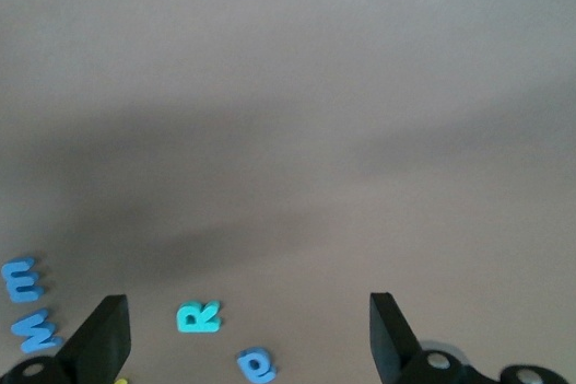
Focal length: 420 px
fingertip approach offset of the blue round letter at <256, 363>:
7.2 inches
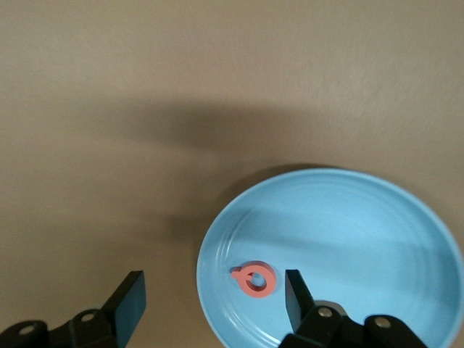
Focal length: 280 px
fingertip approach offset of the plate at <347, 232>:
2.3 inches
